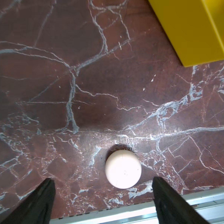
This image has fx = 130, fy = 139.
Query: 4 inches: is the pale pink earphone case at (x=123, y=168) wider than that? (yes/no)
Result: no
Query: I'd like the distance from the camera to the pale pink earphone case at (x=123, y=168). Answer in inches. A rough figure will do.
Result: approximately 6 inches
